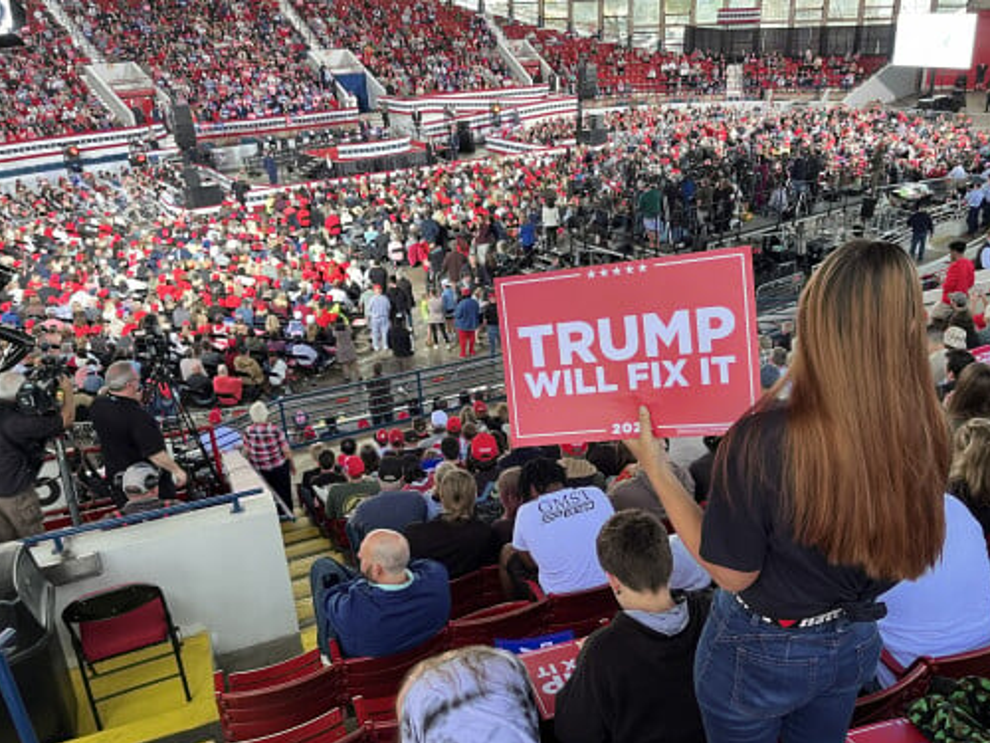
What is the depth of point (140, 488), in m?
5.129
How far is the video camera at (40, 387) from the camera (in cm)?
473.4
